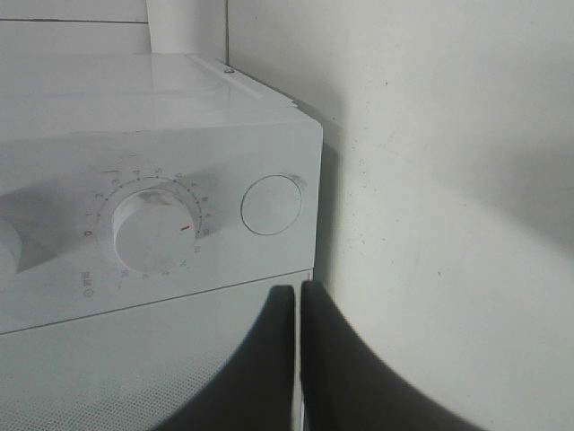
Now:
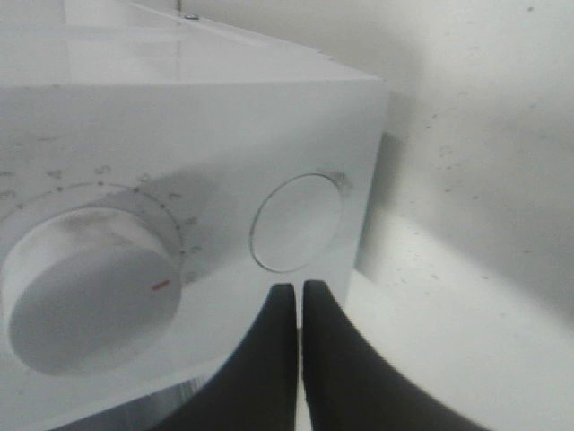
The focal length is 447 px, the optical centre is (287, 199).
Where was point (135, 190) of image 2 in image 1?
[174, 181]
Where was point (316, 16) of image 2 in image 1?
[303, 76]
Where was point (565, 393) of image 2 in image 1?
[412, 301]
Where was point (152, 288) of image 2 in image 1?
[180, 229]
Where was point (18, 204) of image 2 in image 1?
[120, 186]
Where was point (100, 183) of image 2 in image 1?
[157, 177]
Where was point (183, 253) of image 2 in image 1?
[201, 217]
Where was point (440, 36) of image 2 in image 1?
[356, 93]
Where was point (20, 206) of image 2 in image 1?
[121, 187]
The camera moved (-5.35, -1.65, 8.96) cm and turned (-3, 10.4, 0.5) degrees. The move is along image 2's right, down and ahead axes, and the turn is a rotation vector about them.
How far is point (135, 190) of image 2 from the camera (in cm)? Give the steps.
Match in image 1: (174, 181)
Lens distortion: small
With the camera's turn undone = (174, 181) rotated by (3, -10.4, -0.5) degrees = (82, 157)
Disparity in x = 82 − 135 = -53 px
Pixels from centre = 82 − 287 = -205 px
Depth = (focal length × move right − pixels from centre × move ahead) ÷ disparity = (447 × (-5.35) − (-205) × 8.96) ÷ (-53) = (-2391.45 − (-1836.8)) ÷ (-53) = -554.65 ÷ (-53) = 10.5 cm
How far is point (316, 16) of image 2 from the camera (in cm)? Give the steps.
Match in image 1: (303, 76)
Lens distortion: small
With the camera's turn undone = (303, 76) rotated by (3, -10.4, -0.5) degrees = (220, 49)
Disparity in x = 220 − 316 = -96 px
Pixels from centre = 220 − 287 = -67 px
Depth = (focal length × move right − pixels from centre × move ahead) ÷ disparity = (447 × (-5.35) − (-67) × 8.96) ÷ (-96) = (-2391.45 − (-600.32)) ÷ (-96) = -1791.13 ÷ (-96) = 18.7 cm
